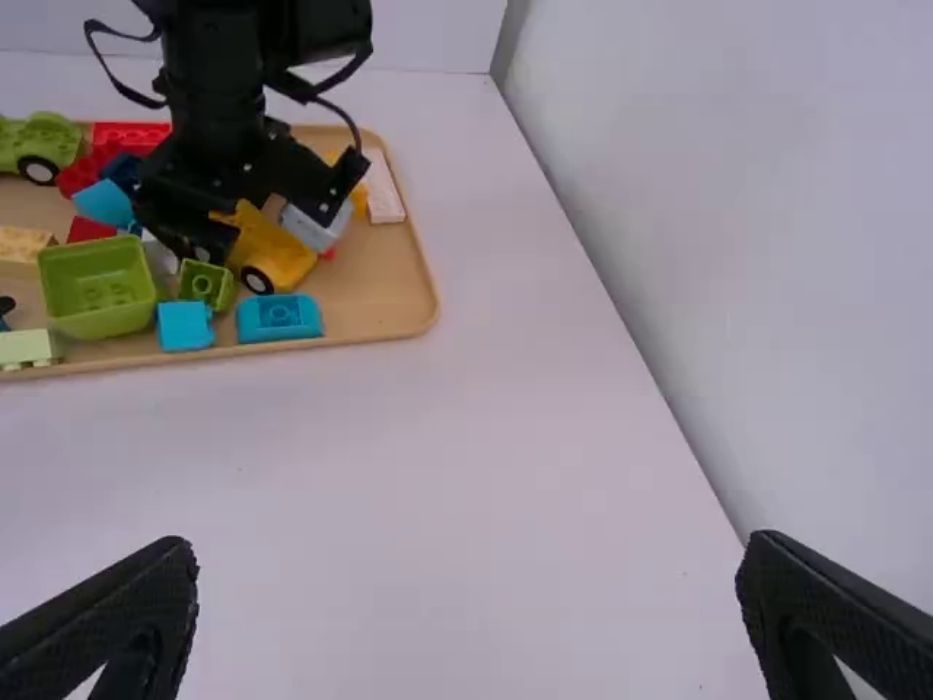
Q1. Compute the distance between the fingertips and the wooden tray at <392, 290>.
A1. 41.7 centimetres.

Q2. how much further does the gripper need to advance to be level with the green open box at <98, 288>
A2. 31.7 centimetres.

Q3. Is the fingertip distance to the black wheel at <257, 280> shorter than 70 centimetres? True or false?
A3. True.

Q4. quick check: the green open box at <98, 288> left or right of the tool tip
A4. Left.

